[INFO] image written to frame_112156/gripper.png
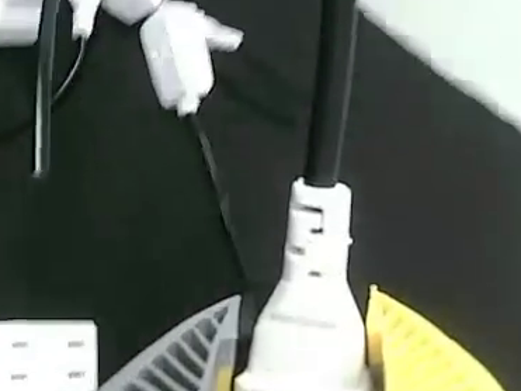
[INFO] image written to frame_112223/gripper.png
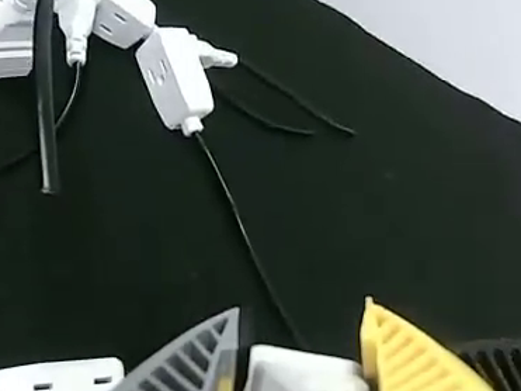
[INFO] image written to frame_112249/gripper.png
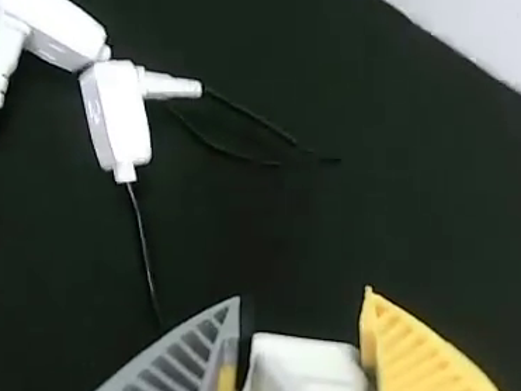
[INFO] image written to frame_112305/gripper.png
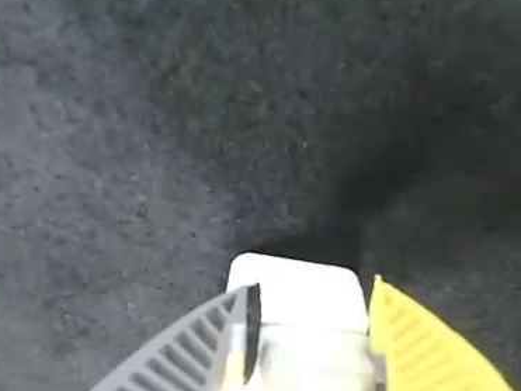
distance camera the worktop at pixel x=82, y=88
roughly 127 millimetres
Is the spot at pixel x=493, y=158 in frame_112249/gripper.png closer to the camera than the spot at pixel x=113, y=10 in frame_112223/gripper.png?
nope
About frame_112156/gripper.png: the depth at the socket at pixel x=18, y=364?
roughly 255 millimetres
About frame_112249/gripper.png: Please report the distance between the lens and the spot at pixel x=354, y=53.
roughly 459 millimetres
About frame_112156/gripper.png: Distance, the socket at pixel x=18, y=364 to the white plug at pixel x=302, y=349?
roughly 180 millimetres
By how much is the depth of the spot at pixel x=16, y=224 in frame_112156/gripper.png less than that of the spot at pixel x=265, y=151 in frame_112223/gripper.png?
110 millimetres
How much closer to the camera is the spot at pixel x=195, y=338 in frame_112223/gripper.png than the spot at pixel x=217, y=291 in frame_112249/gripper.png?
250 millimetres
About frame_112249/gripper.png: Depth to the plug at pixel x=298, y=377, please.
roughly 109 millimetres
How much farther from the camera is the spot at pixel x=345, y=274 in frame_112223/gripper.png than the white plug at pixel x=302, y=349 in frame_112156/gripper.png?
282 millimetres
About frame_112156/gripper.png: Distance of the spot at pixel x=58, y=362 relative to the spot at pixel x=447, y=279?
roughly 343 millimetres
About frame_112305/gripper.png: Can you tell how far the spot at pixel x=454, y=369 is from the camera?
roughly 99 millimetres
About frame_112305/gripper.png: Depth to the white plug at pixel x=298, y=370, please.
roughly 113 millimetres
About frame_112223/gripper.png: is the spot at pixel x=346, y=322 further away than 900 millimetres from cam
nope
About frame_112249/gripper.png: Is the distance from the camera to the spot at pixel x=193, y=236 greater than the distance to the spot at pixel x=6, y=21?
yep
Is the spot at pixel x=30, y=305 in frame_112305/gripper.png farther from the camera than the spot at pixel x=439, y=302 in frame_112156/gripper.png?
nope
